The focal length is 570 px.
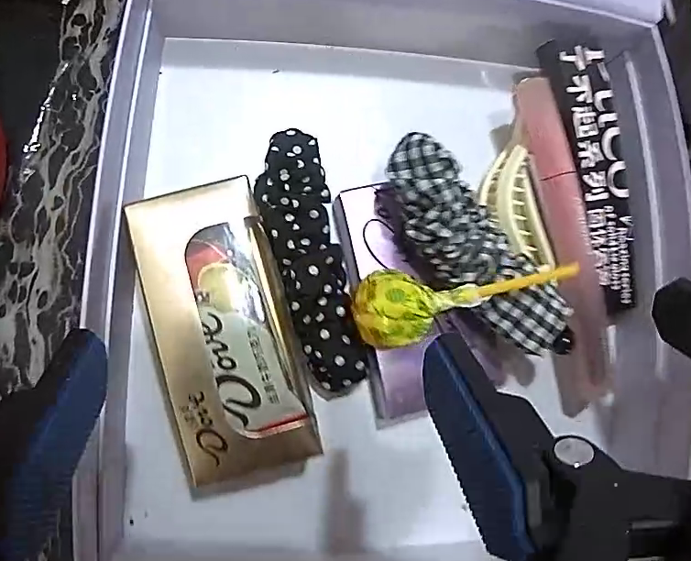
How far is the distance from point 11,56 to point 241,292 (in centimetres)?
16.6

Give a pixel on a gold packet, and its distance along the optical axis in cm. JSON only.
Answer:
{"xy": [226, 332], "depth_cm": 17.8}

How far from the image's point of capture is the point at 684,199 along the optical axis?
7.86 inches

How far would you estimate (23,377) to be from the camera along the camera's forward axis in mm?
204

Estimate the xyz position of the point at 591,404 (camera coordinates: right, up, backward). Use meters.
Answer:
(0.114, -0.060, -0.239)

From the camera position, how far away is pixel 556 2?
7.64 inches

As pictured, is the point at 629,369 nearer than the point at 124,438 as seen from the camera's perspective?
No

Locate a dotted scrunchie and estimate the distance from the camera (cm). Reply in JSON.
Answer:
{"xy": [309, 240], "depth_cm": 20.3}

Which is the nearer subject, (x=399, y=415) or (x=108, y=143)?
(x=108, y=143)

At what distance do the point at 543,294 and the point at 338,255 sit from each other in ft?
0.253

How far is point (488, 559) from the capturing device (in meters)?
0.203

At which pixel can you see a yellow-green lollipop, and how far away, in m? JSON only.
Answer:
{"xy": [396, 300], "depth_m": 0.183}

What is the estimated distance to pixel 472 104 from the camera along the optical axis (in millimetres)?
243

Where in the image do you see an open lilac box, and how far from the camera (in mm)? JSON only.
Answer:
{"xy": [116, 231], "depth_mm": 180}

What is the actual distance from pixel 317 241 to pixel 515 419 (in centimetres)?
12.3

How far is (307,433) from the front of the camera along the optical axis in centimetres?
18.2

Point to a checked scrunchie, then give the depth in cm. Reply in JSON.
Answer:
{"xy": [446, 222], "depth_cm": 18.8}

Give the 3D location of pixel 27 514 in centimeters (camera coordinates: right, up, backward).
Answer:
(-4.5, -3.7, -7.0)

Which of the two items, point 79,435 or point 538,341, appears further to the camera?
point 538,341

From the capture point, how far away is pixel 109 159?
169 millimetres

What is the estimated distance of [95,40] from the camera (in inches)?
8.76

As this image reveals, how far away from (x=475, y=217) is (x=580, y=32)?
0.332ft
